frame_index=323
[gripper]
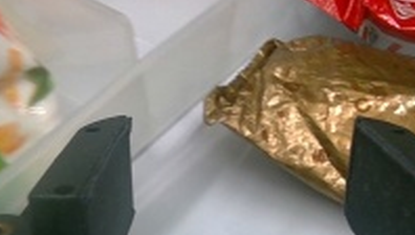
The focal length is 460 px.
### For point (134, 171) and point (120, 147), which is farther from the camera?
point (134, 171)

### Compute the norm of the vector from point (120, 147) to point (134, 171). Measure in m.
0.088

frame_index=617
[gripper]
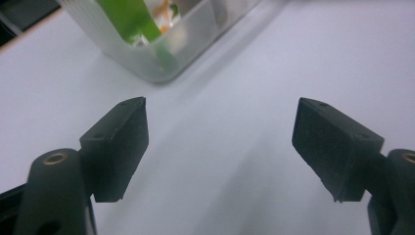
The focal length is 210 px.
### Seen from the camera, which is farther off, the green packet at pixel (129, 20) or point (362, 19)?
point (362, 19)

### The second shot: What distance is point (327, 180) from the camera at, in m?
0.084

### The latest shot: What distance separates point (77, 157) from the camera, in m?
0.068

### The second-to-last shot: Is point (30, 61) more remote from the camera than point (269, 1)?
Nope

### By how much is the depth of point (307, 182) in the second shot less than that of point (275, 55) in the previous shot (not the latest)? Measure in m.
0.053

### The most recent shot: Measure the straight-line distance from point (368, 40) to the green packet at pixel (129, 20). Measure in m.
0.210

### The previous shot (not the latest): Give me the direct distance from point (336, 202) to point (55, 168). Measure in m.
0.125

